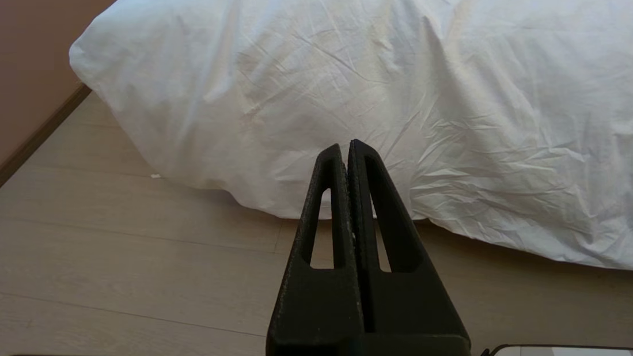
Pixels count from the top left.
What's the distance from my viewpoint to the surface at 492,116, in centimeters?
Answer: 54.0 cm
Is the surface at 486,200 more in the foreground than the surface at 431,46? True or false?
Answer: False
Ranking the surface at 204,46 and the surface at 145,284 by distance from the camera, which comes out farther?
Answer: The surface at 145,284
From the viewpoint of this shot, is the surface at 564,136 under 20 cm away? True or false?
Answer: False
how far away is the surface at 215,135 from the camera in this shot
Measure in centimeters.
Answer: 66.7 cm
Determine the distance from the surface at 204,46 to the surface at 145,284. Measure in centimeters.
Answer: 58.6 cm
